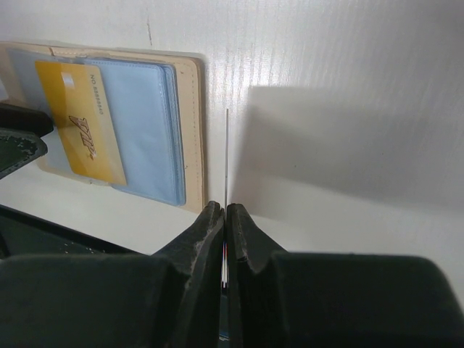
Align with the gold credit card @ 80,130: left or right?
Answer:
Left.
